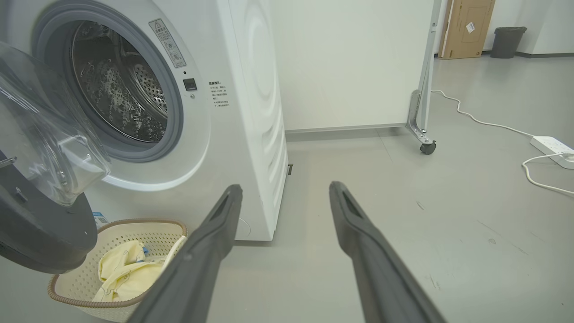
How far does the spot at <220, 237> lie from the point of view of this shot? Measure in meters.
0.084 meters
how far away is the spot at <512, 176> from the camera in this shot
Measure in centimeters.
77.4 centimeters
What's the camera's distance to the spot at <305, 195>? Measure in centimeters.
82.2 centimeters
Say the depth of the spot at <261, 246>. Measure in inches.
25.7 inches
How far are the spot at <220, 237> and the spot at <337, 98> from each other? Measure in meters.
1.037 meters
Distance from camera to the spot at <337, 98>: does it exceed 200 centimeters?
no
